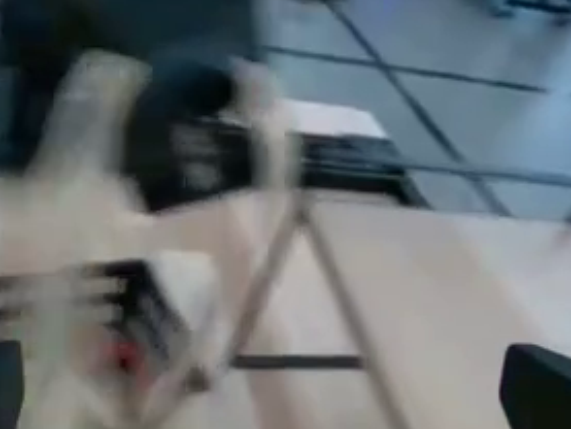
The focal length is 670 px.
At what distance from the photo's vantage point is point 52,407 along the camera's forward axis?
15.59 inches

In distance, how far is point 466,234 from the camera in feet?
1.399

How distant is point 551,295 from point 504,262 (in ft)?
0.103

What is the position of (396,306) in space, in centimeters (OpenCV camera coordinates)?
(5.5, 4.7, 34.4)

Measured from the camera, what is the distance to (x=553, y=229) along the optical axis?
0.465 meters

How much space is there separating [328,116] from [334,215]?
0.442 meters

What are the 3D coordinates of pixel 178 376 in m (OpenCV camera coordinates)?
(-0.071, 0.107, 0.434)

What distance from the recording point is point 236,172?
0.266 m

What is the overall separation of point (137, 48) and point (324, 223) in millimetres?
241

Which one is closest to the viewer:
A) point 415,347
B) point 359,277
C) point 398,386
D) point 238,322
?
point 398,386

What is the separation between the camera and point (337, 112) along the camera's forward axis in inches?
33.15

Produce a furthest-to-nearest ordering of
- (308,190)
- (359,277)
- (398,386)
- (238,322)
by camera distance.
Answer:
1. (308,190)
2. (238,322)
3. (359,277)
4. (398,386)

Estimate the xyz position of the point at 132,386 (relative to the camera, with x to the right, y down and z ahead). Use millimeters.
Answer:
(-101, 114, 427)

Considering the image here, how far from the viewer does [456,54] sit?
3886mm

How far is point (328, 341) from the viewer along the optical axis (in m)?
0.526

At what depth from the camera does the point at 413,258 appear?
1.260ft

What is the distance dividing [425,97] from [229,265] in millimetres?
2946

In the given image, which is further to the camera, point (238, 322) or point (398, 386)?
point (238, 322)

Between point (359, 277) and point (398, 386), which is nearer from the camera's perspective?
point (398, 386)

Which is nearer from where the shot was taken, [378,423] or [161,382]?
[161,382]

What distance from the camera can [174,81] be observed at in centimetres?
15.2

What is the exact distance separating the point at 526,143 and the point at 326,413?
120.61 inches

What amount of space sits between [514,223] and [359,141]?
340 millimetres
